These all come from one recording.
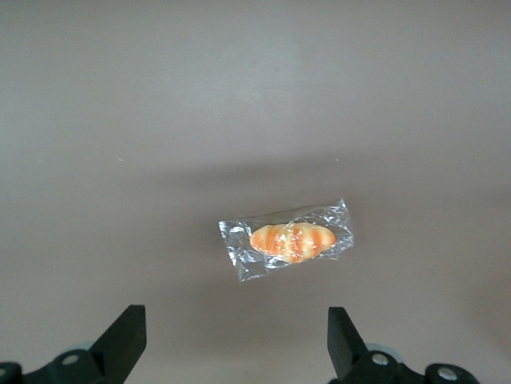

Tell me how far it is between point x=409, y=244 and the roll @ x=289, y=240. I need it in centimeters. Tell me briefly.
20.8cm or so.
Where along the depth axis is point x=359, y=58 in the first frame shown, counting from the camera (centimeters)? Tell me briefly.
I'd say 44.1cm.
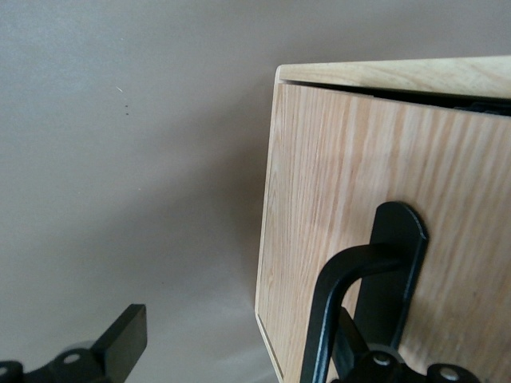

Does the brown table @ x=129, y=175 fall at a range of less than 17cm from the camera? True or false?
False.
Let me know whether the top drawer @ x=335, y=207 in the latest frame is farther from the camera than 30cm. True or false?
False.
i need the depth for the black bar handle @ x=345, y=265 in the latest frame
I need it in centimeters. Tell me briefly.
14.0cm.
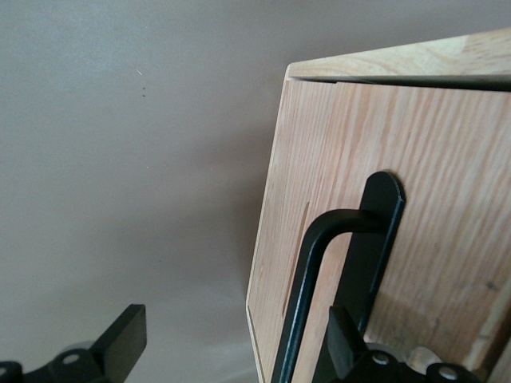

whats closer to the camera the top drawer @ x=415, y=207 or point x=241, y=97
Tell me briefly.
That would be the top drawer @ x=415, y=207.
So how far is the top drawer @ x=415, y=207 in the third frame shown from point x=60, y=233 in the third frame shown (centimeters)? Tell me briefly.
Somewhere around 38.6cm.
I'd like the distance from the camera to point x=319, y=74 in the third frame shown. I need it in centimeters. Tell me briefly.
The depth is 24.7cm.
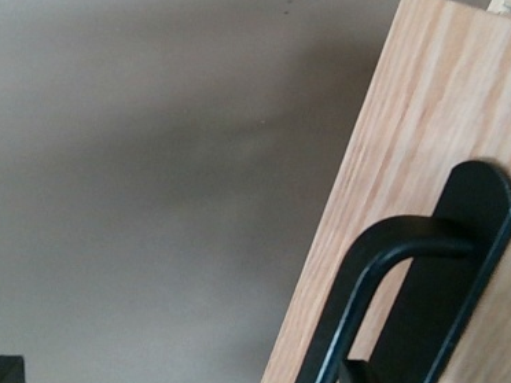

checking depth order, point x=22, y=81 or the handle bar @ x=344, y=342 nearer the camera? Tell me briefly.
The handle bar @ x=344, y=342 sits closer.
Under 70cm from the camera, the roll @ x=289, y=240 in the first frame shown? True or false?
True.
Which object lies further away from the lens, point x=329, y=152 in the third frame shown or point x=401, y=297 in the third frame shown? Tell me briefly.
Point x=329, y=152 in the third frame shown sits farther back.
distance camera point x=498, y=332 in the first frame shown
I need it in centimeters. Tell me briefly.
Depth: 55.2cm.
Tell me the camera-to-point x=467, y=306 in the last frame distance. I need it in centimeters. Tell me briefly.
The camera is 15.6cm from point x=467, y=306 in the last frame.
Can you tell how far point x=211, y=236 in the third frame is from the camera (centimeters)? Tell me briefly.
It's 40.6cm away.
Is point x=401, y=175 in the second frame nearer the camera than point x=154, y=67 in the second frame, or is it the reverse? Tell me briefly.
Point x=401, y=175 in the second frame is in front.
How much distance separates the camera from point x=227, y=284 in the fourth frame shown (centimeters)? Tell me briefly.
About 45.9cm.
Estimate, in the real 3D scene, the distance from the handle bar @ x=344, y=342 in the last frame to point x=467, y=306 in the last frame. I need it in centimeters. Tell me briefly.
~3.6cm
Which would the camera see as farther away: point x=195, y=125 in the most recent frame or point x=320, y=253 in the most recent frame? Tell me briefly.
Point x=195, y=125 in the most recent frame, it's more distant.
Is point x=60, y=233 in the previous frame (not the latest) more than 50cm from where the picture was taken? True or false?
False.
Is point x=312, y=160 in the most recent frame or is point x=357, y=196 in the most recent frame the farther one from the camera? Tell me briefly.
I think point x=312, y=160 in the most recent frame.
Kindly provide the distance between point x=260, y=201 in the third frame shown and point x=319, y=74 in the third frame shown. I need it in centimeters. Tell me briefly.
I'd say 19.2cm.
